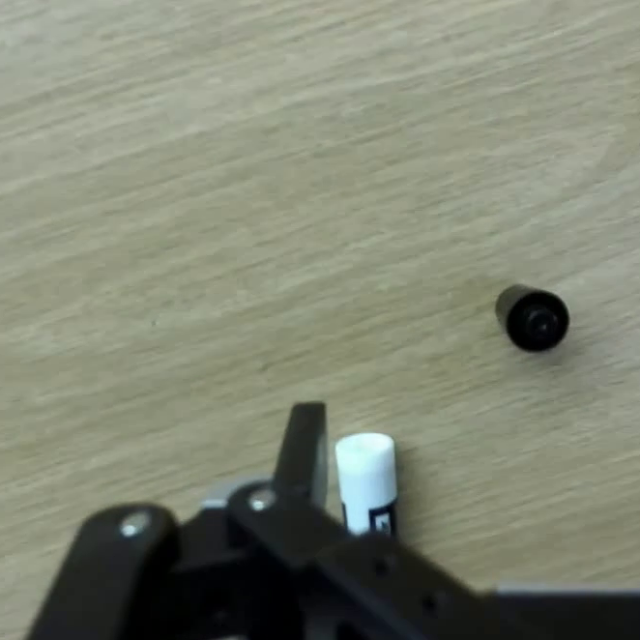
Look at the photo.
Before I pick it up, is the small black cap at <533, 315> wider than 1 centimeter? yes
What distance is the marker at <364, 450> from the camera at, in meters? 0.22 meters
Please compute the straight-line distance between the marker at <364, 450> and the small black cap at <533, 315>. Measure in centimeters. 7 centimeters
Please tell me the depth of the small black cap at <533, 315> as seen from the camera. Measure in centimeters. 20 centimeters
